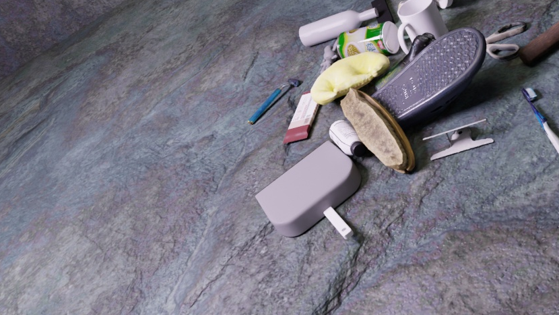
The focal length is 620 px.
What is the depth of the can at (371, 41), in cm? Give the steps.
Opposite edges: (334, 44), (397, 37)
True size across the line of sight ~ 13.3 cm
Apparent size = sqrt((397 - 334)**2 + (44 - 37)**2) = 63 px
Distance = focal length * true size / apparent size = 620 * 13.3 / 63 = 130.9 cm
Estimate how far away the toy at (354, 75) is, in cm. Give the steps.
Opposite edges: (311, 95), (388, 57)
True size across the line of sight ~ 16.8 cm
Apparent size = sqrt((388 - 311)**2 + (95 - 57)**2) = 86 px
Distance = focal length * true size / apparent size = 620 * 16.8 / 86 = 121.1 cm
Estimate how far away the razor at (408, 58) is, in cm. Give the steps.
Opposite edges: (375, 87), (432, 34)
True size across the line of sight ~ 14.5 cm
Apparent size = sqrt((432 - 375)**2 + (87 - 34)**2) = 78 px
Distance = focal length * true size / apparent size = 620 * 14.5 / 78 = 115.3 cm
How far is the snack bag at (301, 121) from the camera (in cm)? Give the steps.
Opposite edges: (308, 92), (287, 143)
True size across the line of sight ~ 11.1 cm
Apparent size = sqrt((308 - 287)**2 + (143 - 92)**2) = 55 px
Distance = focal length * true size / apparent size = 620 * 11.1 / 55 = 125.1 cm
